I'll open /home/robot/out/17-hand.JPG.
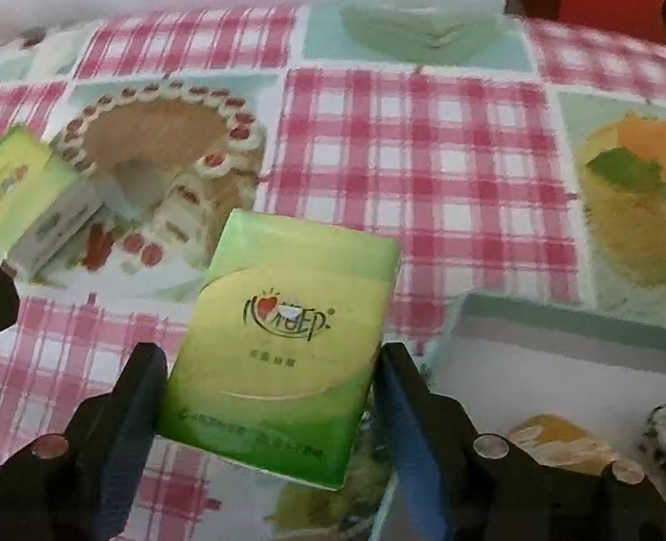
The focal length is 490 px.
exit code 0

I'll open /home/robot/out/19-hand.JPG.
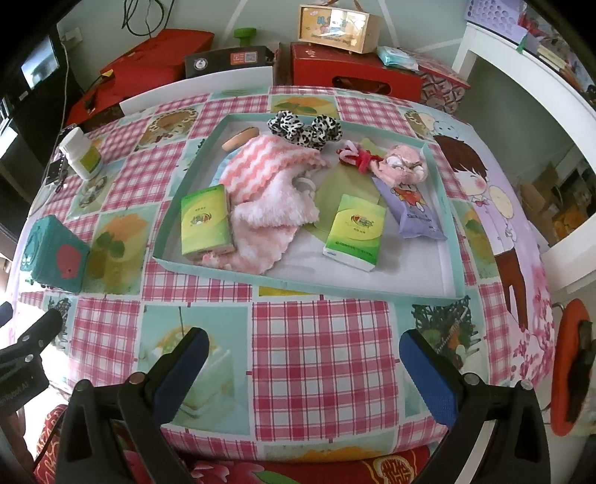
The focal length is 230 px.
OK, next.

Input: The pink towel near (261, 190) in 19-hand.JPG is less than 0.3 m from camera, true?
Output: yes
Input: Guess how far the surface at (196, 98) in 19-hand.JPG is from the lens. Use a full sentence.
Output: Looking through the camera, the surface at (196, 98) in 19-hand.JPG is about 0.337 m away.
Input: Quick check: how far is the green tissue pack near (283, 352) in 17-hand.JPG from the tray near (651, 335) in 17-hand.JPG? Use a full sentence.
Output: The straight-line distance between the green tissue pack near (283, 352) in 17-hand.JPG and the tray near (651, 335) in 17-hand.JPG is 0.115 m.
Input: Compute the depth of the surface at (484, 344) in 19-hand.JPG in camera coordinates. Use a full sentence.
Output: From where the picture was taken, the surface at (484, 344) in 19-hand.JPG is about 0.178 m away.
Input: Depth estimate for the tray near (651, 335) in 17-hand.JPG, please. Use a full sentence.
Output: By my estimate, the tray near (651, 335) in 17-hand.JPG is 0.131 m from the camera.
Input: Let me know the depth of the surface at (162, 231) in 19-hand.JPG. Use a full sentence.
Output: The surface at (162, 231) in 19-hand.JPG appears at a camera distance of 0.189 m.
